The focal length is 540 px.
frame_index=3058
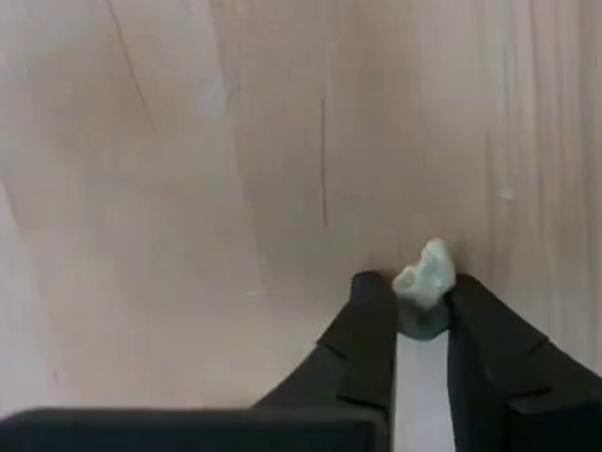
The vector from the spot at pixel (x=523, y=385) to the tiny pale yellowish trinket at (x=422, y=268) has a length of 3.7 cm.
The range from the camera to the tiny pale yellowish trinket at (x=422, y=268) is 9.7 cm.
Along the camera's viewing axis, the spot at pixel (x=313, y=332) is 10.4 cm out.
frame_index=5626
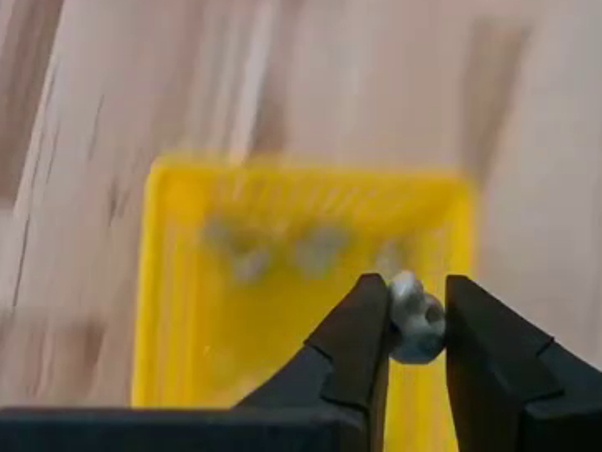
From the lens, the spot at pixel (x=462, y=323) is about 8.2 cm away.
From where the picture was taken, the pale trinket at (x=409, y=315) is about 9.9 cm away.
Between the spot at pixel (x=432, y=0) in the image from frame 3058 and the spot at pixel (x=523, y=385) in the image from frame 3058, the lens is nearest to the spot at pixel (x=523, y=385) in the image from frame 3058.
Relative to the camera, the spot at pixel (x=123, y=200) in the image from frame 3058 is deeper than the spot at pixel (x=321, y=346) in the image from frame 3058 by 2.3 cm.
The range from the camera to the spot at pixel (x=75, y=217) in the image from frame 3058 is 9.8 cm.
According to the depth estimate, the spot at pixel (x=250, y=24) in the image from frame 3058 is 8.6 cm from the camera.
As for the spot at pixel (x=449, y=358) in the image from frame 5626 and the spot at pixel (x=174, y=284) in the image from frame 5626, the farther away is the spot at pixel (x=174, y=284) in the image from frame 5626.
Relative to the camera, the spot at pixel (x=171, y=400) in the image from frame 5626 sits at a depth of 23.9 cm.
